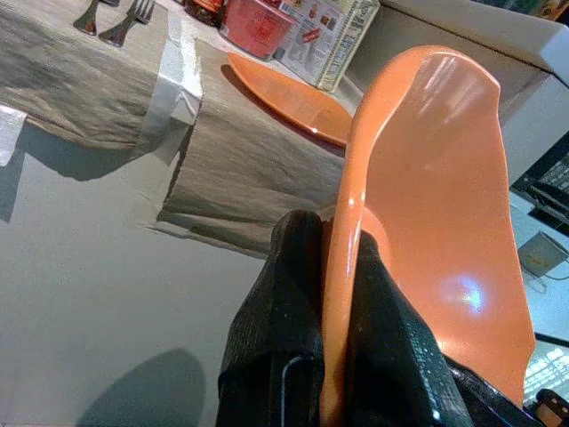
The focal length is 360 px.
From the lens, the point at (x=178, y=344) is about 64.1 centimetres away.
distance from the point at (x=441, y=360) to the point at (x=87, y=163) is roughly 42.3 centimetres
Ranking the point at (x=441, y=360) and the point at (x=538, y=91) by depth, the farther comes out as the point at (x=538, y=91).
Seen from the camera, of the point at (x=170, y=68) and the point at (x=543, y=70) the further one is the point at (x=543, y=70).
Measured from the camera, the point at (x=162, y=308) is 56.9 centimetres away.
The point at (x=87, y=163) sits 39.3 centimetres from the camera.
